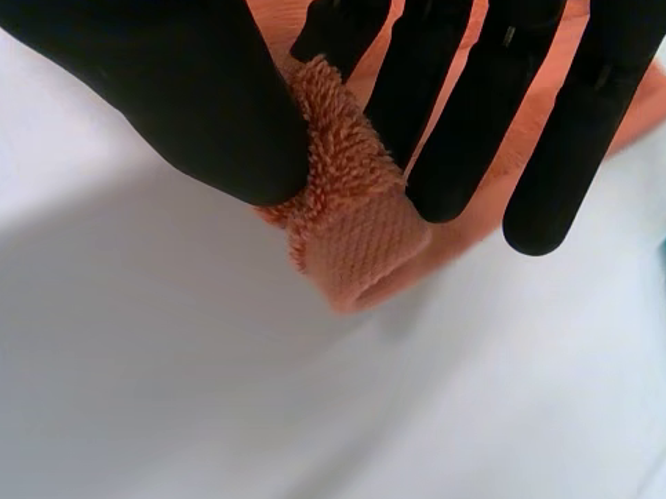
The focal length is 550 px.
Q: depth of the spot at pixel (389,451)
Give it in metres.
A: 0.177 m
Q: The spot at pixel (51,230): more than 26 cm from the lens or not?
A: No
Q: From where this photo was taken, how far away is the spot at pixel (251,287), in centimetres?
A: 17.5 cm
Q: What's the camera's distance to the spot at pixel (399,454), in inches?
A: 7.0 in
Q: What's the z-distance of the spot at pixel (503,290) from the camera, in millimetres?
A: 220 mm
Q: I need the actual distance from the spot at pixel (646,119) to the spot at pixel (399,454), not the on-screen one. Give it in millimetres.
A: 253 mm
